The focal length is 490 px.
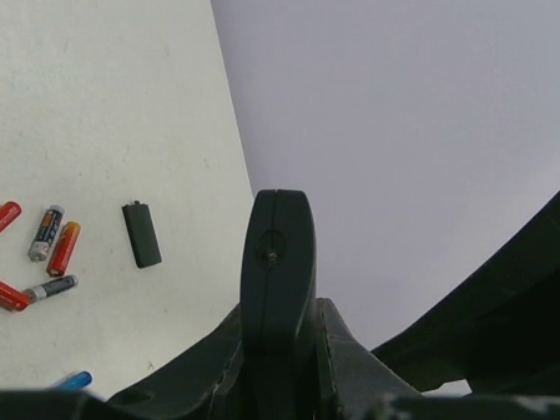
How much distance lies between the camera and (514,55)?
772 mm

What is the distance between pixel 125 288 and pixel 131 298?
0.42 inches

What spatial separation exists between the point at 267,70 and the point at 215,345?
0.82 meters

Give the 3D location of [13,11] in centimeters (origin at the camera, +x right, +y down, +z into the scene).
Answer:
(-18.7, -13.9, 36.4)

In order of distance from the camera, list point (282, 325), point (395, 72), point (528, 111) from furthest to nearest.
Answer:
point (395, 72) > point (528, 111) > point (282, 325)

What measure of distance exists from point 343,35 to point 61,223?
2.082 ft

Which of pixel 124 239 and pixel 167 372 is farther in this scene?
pixel 124 239

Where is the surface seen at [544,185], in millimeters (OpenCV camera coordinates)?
(416, -39, 752)

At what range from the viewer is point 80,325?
344mm

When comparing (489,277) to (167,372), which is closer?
(167,372)

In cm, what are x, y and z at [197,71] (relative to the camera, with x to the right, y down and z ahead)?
(-11.5, -19.5, 71.8)

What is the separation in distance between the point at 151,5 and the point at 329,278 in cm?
48.2

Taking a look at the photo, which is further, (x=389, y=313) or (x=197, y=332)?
(x=389, y=313)

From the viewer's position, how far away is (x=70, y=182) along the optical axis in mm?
375

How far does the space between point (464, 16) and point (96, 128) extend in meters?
0.63

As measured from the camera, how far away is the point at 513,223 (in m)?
0.76

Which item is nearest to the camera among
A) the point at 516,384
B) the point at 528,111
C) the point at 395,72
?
the point at 516,384

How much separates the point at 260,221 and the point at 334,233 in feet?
2.43

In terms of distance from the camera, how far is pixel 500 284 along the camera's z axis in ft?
0.51

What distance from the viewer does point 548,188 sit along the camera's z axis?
2.460ft

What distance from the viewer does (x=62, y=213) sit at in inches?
13.49

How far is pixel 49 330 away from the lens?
31.4 centimetres

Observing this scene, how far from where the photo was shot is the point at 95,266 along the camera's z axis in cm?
37.7
